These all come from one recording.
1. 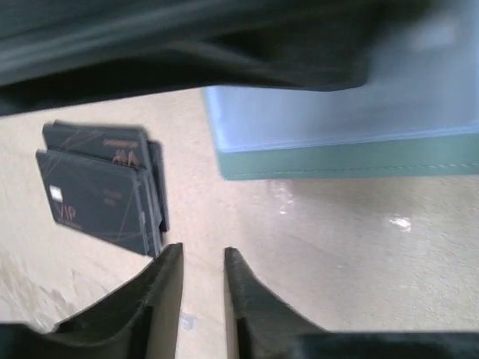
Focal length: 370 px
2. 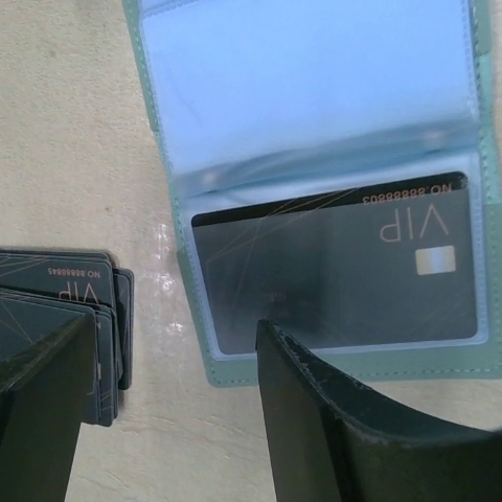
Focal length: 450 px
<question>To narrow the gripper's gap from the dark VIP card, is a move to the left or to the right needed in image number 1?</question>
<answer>left</answer>
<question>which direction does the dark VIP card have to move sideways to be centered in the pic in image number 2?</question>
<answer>left</answer>
